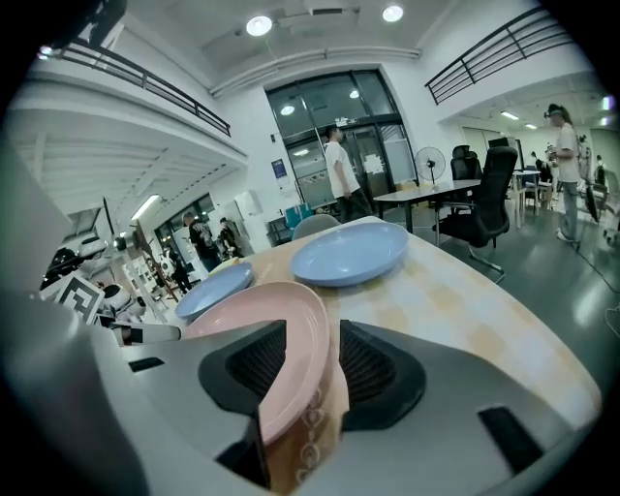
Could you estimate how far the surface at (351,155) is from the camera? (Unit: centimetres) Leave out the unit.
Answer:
340.8
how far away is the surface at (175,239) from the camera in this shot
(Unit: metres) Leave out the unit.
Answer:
3.899
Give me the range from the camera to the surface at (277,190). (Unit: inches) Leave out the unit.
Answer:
136.2
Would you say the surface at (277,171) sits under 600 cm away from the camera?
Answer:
yes
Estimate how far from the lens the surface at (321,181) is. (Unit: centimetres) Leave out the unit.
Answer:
353.8
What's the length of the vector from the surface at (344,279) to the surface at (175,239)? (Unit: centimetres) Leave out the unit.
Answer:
592.3
